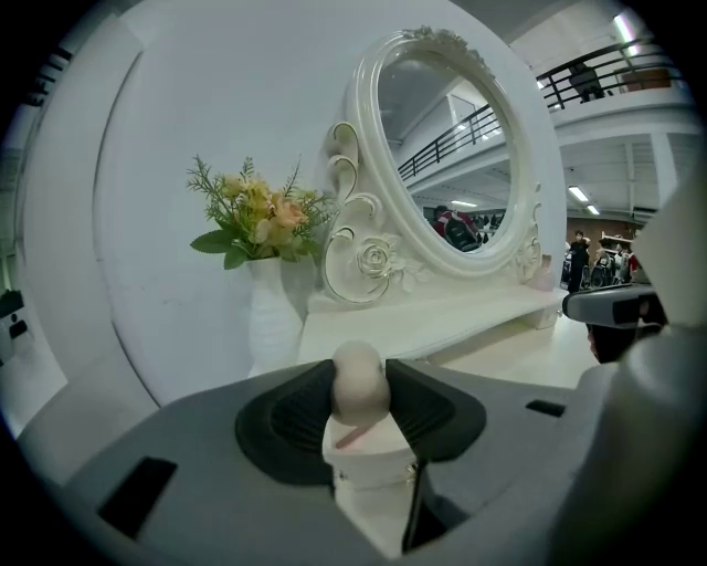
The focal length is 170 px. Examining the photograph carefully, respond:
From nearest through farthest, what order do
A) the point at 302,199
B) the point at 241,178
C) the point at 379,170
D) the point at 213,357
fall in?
the point at 241,178 → the point at 302,199 → the point at 379,170 → the point at 213,357

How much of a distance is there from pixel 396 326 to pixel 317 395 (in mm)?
198

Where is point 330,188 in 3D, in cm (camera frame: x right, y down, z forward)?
(-3.9, -15.2, 25.2)

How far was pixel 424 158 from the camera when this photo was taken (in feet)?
13.49

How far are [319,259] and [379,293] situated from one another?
12.3cm

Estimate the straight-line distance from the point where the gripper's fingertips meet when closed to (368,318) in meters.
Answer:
0.17

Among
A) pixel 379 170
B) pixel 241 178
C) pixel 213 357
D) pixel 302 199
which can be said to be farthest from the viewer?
pixel 213 357

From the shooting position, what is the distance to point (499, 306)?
281 millimetres

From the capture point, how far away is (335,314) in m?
0.29

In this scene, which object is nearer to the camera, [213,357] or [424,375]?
[424,375]

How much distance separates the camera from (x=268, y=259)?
218mm

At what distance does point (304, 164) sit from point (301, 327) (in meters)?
0.28

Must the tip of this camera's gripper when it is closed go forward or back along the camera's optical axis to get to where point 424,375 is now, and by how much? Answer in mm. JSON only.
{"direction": "back", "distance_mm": 44}

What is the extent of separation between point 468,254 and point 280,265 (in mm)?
369

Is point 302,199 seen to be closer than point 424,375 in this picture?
No

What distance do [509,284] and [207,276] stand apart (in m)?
0.75

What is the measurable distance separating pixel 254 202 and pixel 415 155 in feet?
19.82

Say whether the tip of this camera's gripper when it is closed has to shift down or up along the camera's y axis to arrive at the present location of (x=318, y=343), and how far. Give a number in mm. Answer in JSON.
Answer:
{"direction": "down", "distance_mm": 31}

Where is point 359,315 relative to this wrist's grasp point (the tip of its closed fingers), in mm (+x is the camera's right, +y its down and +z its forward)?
(1, 8, 178)

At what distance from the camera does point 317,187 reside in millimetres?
256

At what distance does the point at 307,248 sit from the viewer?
0.26 metres

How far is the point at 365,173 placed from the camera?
242 mm

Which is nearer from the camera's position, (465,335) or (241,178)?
(241,178)

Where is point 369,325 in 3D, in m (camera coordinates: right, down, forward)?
(0.024, 0.071, 0.257)

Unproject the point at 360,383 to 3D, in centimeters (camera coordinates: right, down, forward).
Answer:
(0.3, 5.6, 8.3)

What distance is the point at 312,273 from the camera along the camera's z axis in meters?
0.30

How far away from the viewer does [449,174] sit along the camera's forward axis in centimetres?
340.5
